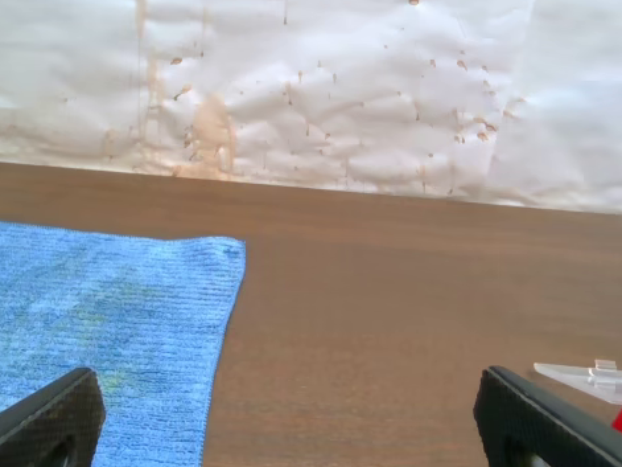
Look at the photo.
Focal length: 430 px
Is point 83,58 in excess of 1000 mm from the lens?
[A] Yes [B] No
[B]
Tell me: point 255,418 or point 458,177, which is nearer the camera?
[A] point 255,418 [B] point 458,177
[A]
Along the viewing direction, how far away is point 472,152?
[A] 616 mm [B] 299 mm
[A]
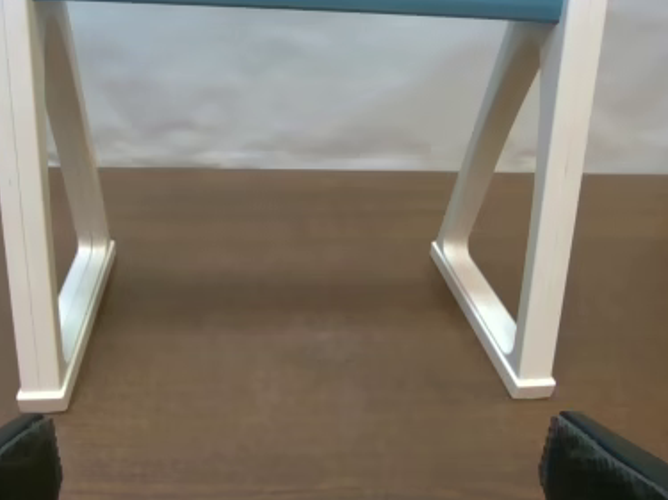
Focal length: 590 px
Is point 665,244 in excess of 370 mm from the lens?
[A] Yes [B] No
[A]
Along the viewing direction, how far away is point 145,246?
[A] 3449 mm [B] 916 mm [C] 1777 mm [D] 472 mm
[D]
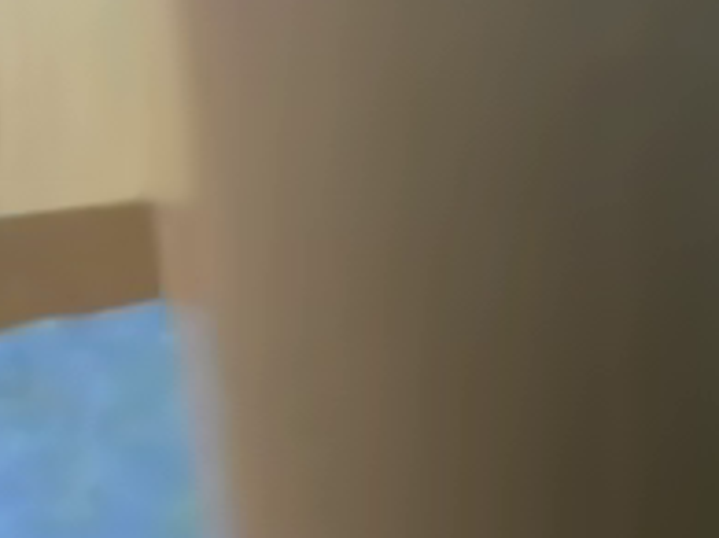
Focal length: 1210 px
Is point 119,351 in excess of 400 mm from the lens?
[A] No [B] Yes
[B]
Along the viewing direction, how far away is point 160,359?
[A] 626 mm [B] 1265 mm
[A]
